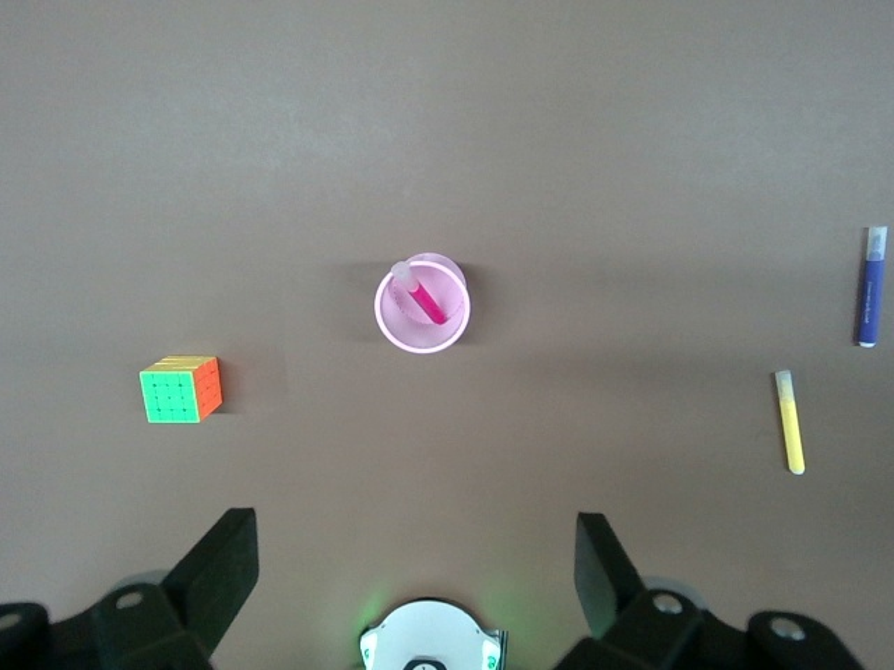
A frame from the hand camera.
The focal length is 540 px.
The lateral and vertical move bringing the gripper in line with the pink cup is 3.9 centimetres to the left and 4.3 centimetres up.
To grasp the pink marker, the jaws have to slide left.
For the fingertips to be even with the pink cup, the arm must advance 42.4 centimetres.
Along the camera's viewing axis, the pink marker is 49.5 centimetres out.
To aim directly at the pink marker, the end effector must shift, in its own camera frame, up.
